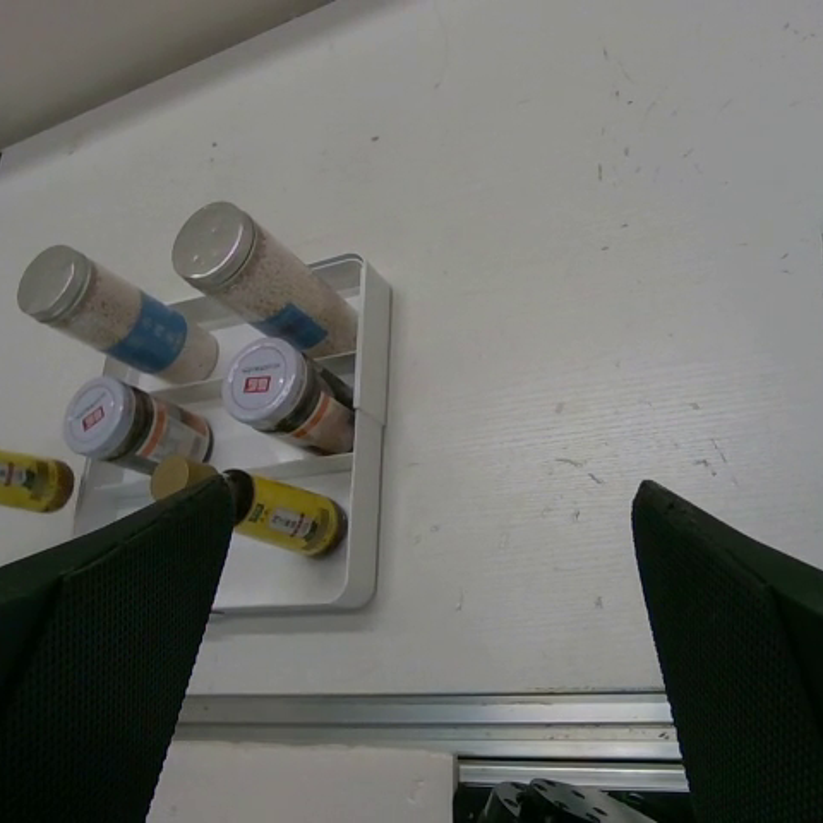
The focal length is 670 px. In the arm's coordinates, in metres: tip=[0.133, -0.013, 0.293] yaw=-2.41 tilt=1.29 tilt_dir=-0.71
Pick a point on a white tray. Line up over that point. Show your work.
White tray: pixel (264, 578)
Going straight down, the gripper lands at: (641, 613)
Offset right in the picture ≈ -0.274 m
Offset up in the picture ≈ 0.034 m
Picture right, in the arm's axes = (cos(yaw), sin(yaw)) = (cos(-2.41), sin(-2.41)) = (-0.744, -0.668)
Picture up, in the arm's axes = (-sin(yaw), cos(yaw)) = (0.668, -0.744)
Move = offset right × picture right + offset up × picture up = -0.274 × (-0.744, -0.668) + 0.034 × (0.668, -0.744) = (0.227, 0.158) m
Goal = tip + move = (0.133, -0.013) + (0.227, 0.158) = (0.360, 0.145) m
Length of the move = √(0.227² + 0.158²) = 0.277 m
Already lined up (within 0.02 m)? 0.277 ≥ 0.02, so no
